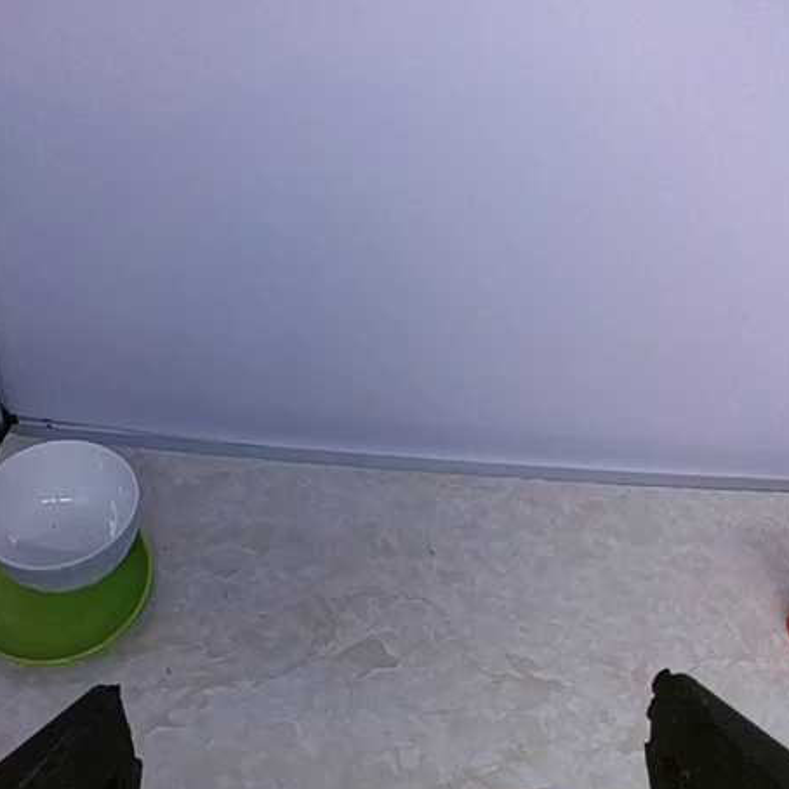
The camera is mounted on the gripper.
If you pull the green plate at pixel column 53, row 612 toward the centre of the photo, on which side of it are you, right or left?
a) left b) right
b
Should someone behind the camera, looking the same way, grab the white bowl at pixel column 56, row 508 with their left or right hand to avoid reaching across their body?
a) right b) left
b
